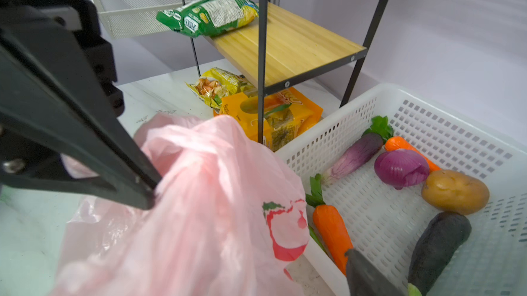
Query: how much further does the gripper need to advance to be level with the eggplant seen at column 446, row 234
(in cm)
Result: About 12.6 cm.
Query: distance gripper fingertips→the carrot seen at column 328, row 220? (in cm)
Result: About 21.2 cm.
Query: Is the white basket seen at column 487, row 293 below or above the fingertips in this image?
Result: Below.
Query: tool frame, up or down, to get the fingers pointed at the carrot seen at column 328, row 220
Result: Down.
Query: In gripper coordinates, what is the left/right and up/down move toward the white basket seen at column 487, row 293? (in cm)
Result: Right: 23.2 cm; down: 12.8 cm.
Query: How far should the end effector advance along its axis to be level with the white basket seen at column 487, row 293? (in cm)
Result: About 5.4 cm.
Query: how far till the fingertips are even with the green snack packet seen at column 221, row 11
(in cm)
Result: About 33.2 cm.
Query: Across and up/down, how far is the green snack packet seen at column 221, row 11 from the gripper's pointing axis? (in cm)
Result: Left: 6.3 cm; up: 12.9 cm.
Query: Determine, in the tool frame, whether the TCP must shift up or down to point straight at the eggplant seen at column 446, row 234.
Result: Down.
